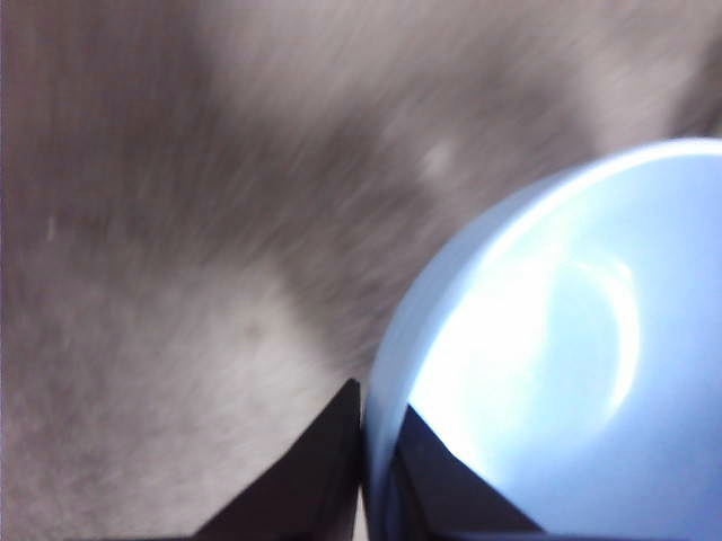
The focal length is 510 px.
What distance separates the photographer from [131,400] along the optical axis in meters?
0.162

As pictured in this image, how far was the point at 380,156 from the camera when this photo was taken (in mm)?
182

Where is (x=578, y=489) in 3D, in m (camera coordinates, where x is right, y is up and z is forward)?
(0.063, -0.066, 0.156)

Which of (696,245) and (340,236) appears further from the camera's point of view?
(340,236)

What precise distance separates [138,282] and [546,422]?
135mm

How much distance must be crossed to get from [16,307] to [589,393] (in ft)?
0.573

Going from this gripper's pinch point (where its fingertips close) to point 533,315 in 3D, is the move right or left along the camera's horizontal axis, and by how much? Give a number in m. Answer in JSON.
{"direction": "right", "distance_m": 0.050}

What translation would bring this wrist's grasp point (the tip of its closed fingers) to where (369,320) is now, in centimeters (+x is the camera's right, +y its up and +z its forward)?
(-0.1, 1.1, 6.4)

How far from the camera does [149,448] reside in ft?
0.541

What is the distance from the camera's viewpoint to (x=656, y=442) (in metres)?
0.156

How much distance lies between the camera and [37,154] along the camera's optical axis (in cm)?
14.7

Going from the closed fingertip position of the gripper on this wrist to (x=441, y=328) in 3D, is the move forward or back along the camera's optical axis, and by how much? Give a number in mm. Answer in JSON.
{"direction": "back", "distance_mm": 39}

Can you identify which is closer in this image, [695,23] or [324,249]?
[324,249]

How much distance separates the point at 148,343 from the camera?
0.162m

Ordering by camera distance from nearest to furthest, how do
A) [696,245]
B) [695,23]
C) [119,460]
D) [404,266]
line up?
1. [696,245]
2. [119,460]
3. [404,266]
4. [695,23]

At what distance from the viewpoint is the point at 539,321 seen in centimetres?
16.0

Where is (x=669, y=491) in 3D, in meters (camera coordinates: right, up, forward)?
(0.088, -0.065, 0.150)

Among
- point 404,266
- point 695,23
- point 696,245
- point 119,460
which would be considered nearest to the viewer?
point 696,245

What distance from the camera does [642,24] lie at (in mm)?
216

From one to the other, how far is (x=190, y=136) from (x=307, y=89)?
0.041 metres

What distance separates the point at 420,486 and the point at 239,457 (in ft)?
0.380

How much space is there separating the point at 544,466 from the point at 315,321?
87mm

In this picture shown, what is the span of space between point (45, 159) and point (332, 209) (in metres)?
0.086

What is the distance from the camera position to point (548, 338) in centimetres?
16.1

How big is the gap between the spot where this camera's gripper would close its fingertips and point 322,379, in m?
0.063

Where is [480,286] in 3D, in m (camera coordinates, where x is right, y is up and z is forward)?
(0.033, -0.005, 0.153)
